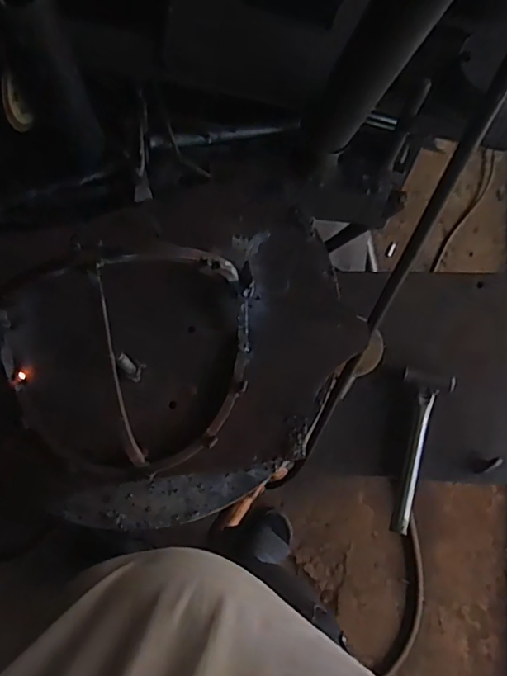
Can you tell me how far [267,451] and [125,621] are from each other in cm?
23.3

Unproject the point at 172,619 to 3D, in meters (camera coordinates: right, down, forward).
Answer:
(-0.051, 0.175, 0.307)

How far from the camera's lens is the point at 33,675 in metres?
0.254

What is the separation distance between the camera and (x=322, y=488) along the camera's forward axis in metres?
1.301

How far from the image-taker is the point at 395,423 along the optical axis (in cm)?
82.8

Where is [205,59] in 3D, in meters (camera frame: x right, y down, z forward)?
(-0.054, -0.280, 0.571)

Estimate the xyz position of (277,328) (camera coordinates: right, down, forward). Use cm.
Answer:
(2.0, -0.6, 53.9)

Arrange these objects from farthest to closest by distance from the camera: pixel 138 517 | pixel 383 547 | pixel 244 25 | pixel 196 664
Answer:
1. pixel 383 547
2. pixel 244 25
3. pixel 138 517
4. pixel 196 664

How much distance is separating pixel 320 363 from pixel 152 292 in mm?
181

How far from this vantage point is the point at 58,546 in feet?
1.528

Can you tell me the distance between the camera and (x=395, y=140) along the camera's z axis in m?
0.611

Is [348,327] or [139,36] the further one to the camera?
[139,36]

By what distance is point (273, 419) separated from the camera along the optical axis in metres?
0.514

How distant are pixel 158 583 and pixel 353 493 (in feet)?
3.350

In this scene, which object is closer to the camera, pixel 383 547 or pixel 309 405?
pixel 309 405

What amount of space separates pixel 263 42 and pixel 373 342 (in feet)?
1.338

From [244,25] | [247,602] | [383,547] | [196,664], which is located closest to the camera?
[196,664]

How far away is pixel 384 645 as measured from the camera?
1195 mm

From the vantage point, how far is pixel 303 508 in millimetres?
1292

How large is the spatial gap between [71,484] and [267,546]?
83.4 centimetres

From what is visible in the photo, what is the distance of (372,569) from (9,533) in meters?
1.014

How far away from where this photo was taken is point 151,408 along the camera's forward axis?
1.678 ft

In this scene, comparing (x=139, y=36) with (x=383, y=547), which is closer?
(x=139, y=36)
